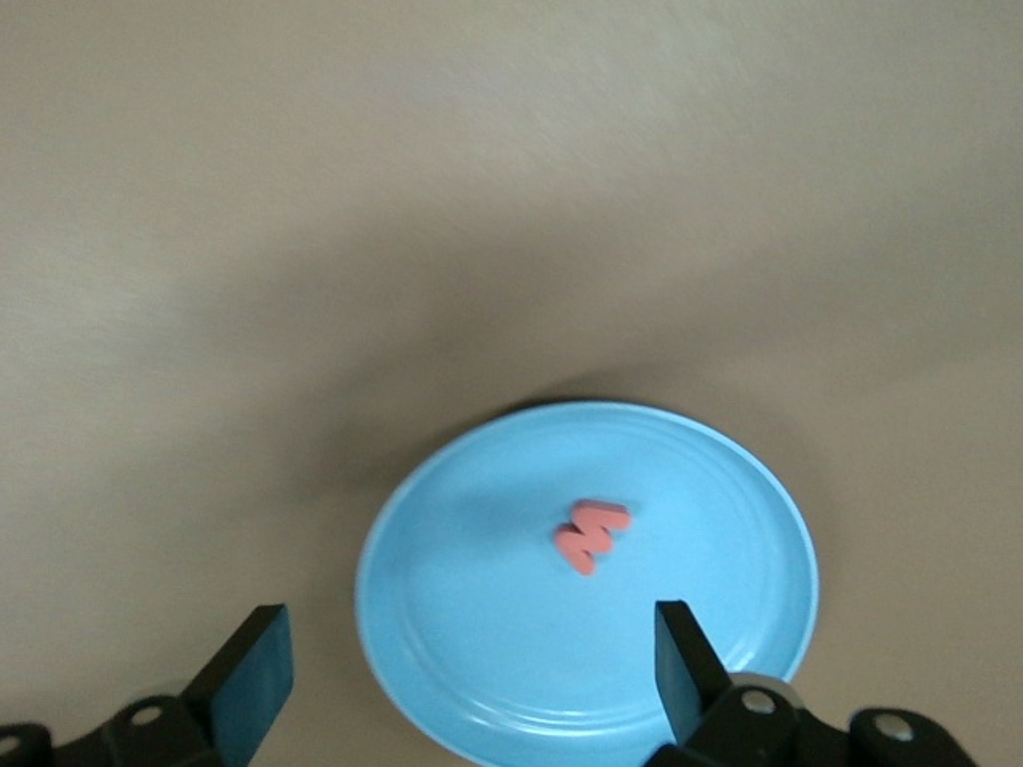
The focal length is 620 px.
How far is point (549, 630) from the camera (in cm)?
29.3
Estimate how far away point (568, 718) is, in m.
0.306
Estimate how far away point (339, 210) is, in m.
0.235
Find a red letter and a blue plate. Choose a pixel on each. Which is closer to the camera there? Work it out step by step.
Red letter: at (590, 536), depth ≈ 26.9 cm
Blue plate: at (464, 703), depth ≈ 29.9 cm
Comparison: 26.9 < 29.9
Answer: red letter
